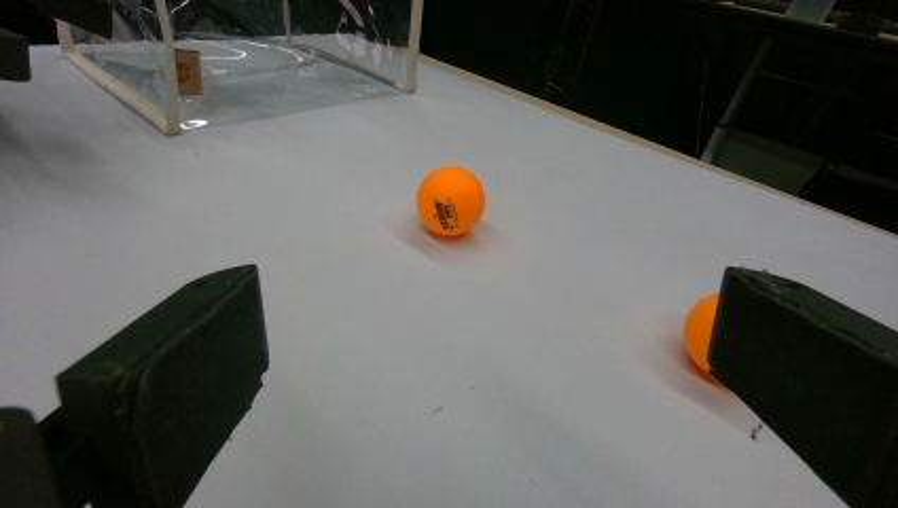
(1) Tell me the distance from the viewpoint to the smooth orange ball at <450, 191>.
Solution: approx. 0.253 m
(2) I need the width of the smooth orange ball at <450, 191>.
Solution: approx. 0.037 m
